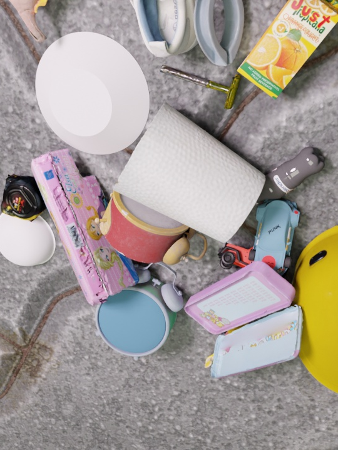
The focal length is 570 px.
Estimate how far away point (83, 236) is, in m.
0.805
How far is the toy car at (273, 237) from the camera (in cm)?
77.3
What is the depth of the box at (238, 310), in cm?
82.1
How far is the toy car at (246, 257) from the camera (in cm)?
81.8
